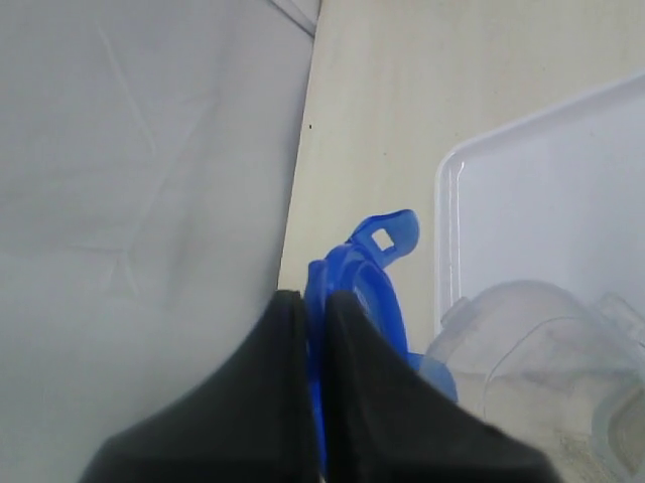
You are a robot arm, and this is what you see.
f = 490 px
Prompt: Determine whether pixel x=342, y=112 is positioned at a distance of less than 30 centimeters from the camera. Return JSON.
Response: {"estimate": false}

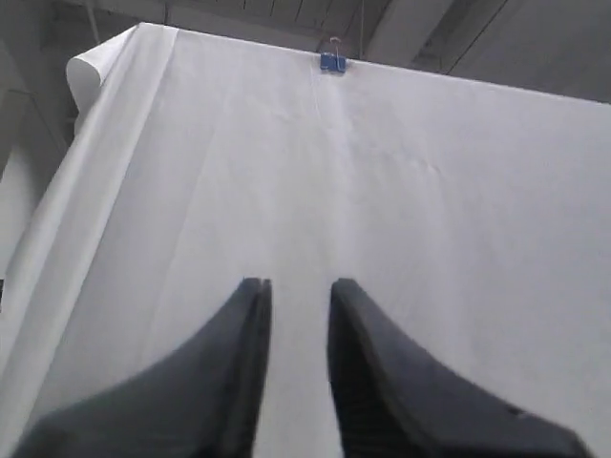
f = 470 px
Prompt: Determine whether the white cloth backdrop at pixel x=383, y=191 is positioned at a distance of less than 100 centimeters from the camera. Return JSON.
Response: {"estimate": true}

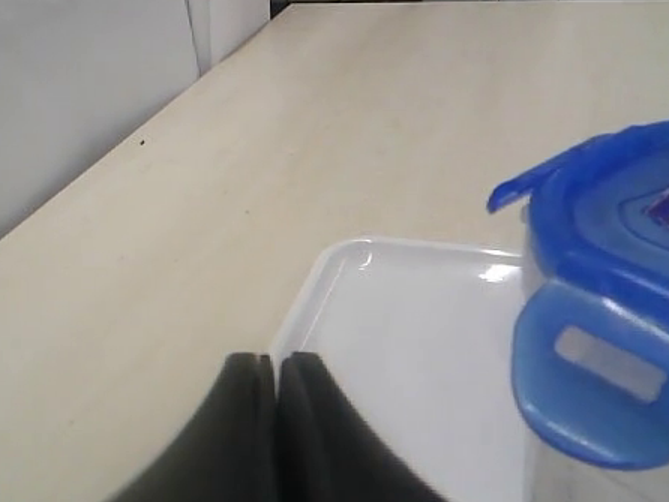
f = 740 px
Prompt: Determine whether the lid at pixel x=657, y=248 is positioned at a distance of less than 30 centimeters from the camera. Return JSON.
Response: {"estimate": true}

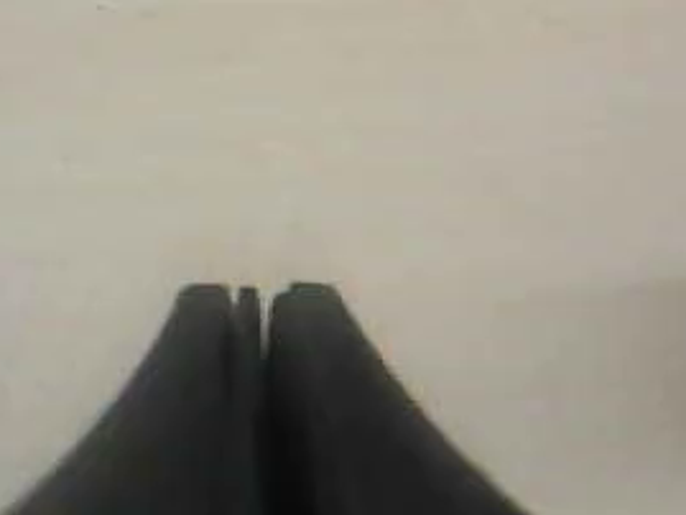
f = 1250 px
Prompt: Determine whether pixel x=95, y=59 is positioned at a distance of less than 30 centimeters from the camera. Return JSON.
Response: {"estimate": false}

